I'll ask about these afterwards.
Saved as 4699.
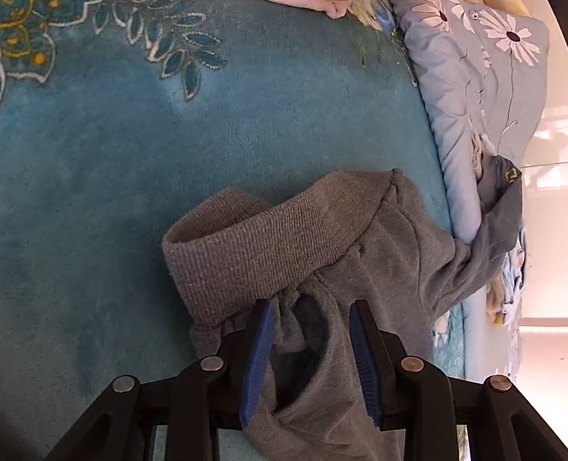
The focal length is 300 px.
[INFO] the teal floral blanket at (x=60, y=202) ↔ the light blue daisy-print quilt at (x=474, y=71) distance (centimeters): 68.9
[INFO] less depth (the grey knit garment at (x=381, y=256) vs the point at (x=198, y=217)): point at (x=198, y=217)
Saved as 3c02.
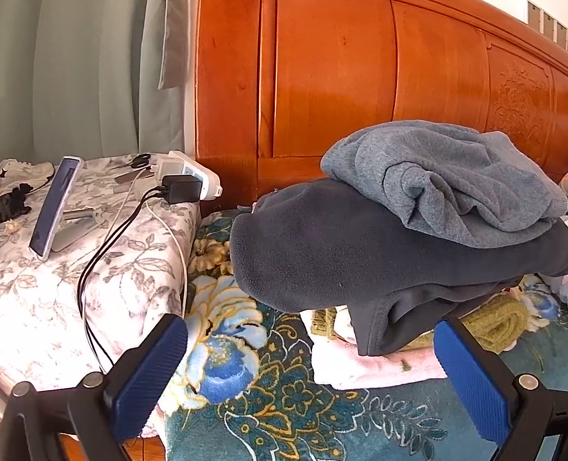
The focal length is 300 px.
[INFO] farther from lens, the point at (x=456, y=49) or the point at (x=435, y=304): point at (x=456, y=49)
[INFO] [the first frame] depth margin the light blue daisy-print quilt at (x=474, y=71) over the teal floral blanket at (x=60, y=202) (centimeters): 35.3
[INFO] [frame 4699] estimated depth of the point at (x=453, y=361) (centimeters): 45.6
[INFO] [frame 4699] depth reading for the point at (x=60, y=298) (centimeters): 10.9
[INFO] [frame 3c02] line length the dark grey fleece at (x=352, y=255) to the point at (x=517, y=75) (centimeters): 85.7
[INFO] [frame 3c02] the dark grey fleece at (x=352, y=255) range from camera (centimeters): 20.9
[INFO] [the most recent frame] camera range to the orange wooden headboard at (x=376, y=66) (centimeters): 54.5
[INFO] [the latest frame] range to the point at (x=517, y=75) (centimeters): 57.7
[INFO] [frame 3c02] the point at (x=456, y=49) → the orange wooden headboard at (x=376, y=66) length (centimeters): 24.3
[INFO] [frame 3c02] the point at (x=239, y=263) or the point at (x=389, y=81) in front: point at (x=239, y=263)
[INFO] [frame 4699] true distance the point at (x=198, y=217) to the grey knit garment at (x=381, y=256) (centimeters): 11.9
